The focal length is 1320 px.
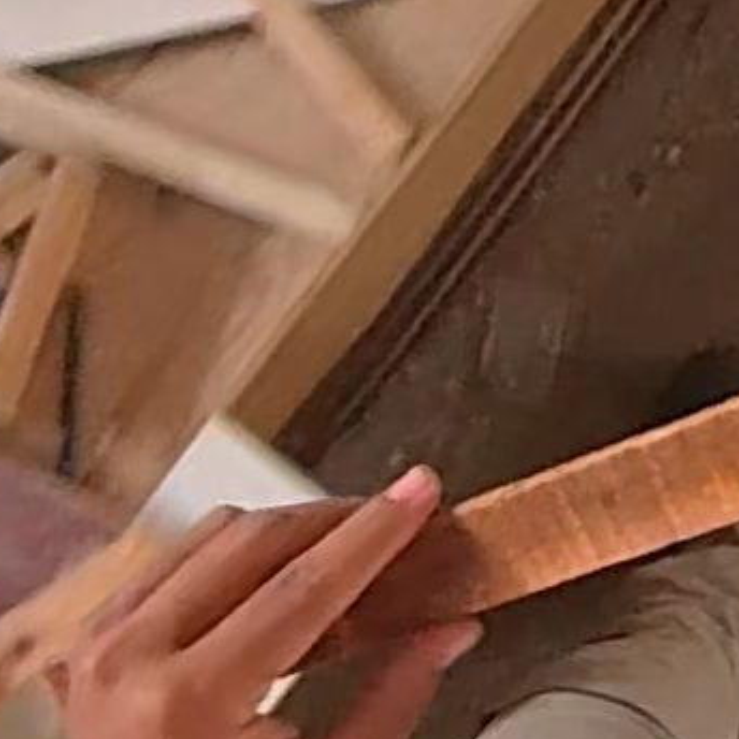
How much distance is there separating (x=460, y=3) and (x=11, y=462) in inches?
13.07

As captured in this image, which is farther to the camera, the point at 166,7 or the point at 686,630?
the point at 686,630

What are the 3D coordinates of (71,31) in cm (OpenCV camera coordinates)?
(-15.0, -17.1, 73.3)

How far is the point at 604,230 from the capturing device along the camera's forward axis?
56.93 inches

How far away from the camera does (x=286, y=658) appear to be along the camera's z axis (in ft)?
1.165

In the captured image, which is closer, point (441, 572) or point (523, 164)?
point (441, 572)

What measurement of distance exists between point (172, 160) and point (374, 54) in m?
0.115

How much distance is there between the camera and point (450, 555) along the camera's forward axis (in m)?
0.378

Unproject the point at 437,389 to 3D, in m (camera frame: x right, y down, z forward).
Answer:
(0.075, 0.023, 1.459)

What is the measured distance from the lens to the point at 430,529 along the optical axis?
37.8cm

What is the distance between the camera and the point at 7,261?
0.707 metres

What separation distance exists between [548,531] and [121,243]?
420 millimetres

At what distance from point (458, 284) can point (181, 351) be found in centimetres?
71.4

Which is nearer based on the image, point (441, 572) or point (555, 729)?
point (441, 572)

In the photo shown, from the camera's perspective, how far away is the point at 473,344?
4.737ft

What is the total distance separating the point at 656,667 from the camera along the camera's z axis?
2.676 ft

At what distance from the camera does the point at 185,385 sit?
721 mm

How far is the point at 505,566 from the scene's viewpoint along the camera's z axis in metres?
0.373

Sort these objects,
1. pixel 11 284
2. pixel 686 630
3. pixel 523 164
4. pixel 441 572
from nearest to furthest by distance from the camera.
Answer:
1. pixel 441 572
2. pixel 11 284
3. pixel 686 630
4. pixel 523 164

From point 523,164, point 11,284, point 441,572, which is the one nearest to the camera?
point 441,572

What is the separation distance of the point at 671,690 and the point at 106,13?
50.6 cm

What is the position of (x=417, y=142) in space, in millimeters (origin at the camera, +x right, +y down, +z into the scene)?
(26, -115, 701)

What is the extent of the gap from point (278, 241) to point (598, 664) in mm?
328
